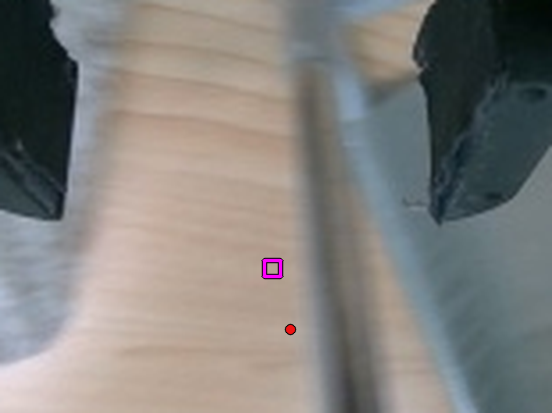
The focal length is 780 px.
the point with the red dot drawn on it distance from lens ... 0.27 m
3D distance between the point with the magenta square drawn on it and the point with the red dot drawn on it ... 0.04 m
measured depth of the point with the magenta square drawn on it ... 0.24 m
